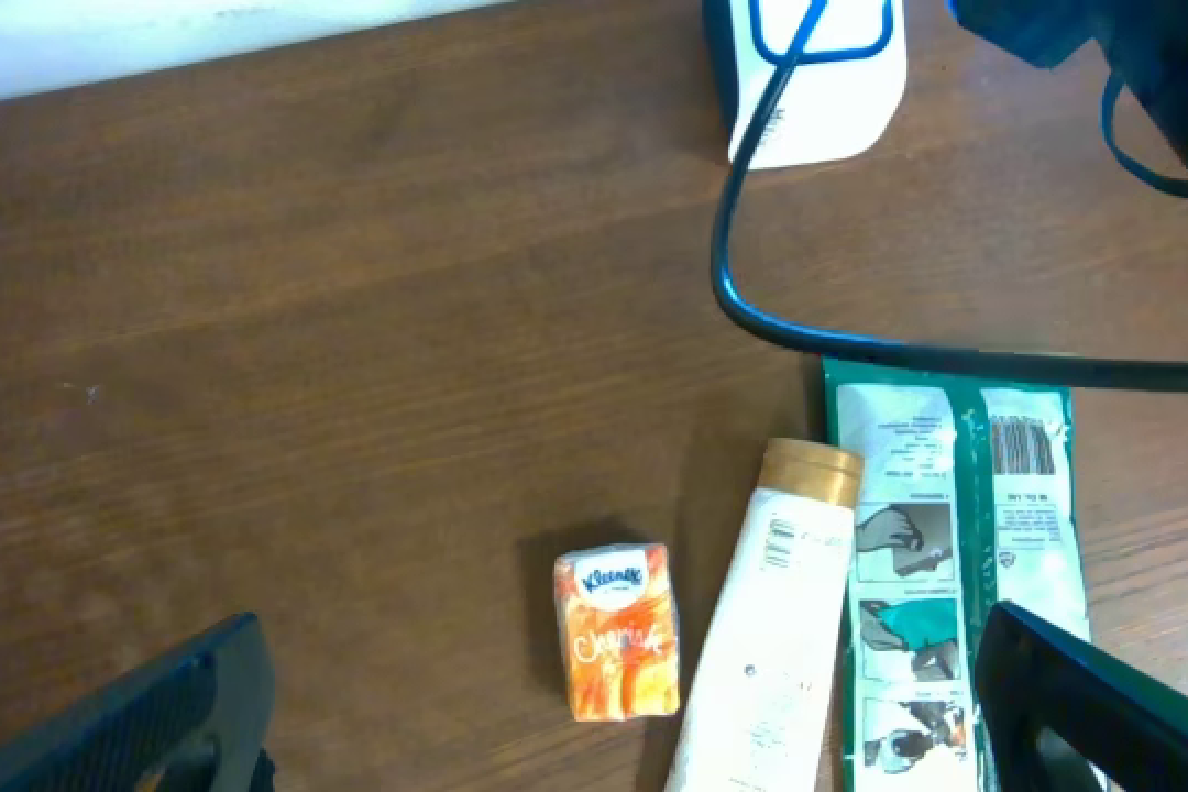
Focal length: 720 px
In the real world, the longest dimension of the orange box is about 3.1 inches.
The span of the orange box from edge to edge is 2.1 inches.
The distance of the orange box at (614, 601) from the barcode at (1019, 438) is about 9.0 inches.
